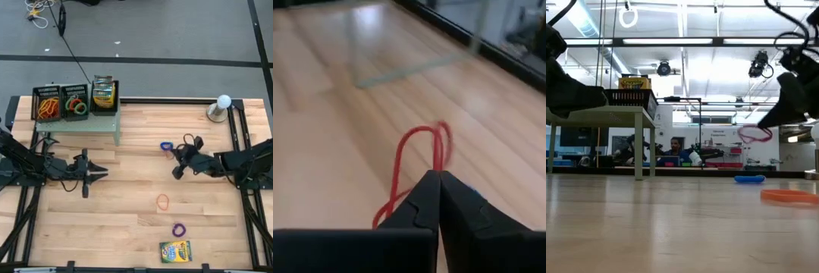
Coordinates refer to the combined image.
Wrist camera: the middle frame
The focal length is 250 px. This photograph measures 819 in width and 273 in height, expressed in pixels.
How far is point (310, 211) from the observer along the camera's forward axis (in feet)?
0.68

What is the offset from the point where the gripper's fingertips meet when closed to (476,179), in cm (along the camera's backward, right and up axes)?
(-13.1, 5.1, -2.3)

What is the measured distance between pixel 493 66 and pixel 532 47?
2.24 metres

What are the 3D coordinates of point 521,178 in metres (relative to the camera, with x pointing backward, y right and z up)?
(-0.243, 0.113, -0.043)

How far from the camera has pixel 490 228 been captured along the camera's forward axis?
0.06 metres

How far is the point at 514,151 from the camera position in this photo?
0.27m

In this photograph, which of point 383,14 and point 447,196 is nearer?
point 447,196

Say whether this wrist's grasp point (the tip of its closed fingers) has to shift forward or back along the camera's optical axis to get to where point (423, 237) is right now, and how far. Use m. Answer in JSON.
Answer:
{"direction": "back", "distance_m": 0.075}

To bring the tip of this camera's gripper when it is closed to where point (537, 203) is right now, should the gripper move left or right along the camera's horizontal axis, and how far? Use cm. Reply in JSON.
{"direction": "right", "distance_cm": 10.5}

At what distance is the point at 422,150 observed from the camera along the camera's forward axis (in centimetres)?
26.2

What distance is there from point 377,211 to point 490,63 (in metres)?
0.32

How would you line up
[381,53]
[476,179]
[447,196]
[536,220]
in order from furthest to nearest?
[381,53] > [476,179] > [536,220] > [447,196]

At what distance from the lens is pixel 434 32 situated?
19.13 inches

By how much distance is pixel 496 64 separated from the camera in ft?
1.33

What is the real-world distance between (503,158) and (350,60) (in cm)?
26.9

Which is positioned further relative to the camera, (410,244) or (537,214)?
(537,214)

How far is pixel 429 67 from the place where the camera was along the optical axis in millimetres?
385

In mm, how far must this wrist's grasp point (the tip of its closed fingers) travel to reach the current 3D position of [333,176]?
152

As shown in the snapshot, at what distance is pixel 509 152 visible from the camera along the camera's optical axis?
26.8 cm

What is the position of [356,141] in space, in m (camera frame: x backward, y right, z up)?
(-0.265, -0.057, -0.005)

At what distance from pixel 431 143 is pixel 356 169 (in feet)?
0.28

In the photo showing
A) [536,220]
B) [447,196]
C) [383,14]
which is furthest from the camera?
[383,14]

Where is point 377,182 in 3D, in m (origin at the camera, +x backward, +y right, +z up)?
(-0.230, -0.030, -0.043)

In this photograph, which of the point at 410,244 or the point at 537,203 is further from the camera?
the point at 537,203

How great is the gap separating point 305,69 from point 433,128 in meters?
0.21

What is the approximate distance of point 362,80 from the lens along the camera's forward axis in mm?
345

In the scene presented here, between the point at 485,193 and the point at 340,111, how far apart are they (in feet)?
0.62
